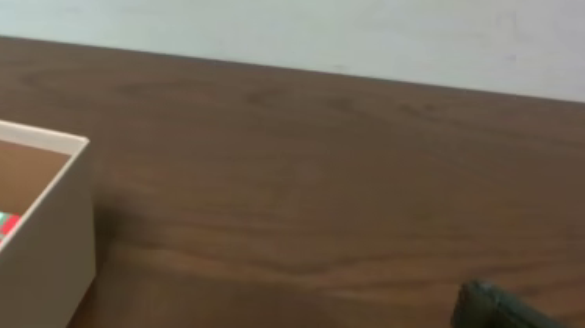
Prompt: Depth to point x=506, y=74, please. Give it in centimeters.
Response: 61.8cm.

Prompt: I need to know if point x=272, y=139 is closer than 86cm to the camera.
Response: Yes.

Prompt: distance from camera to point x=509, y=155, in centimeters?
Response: 51.7cm.

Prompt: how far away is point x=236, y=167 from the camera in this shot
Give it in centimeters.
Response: 42.3cm.

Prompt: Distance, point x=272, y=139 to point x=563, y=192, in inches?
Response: 9.9in.

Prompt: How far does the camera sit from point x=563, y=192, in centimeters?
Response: 47.7cm.

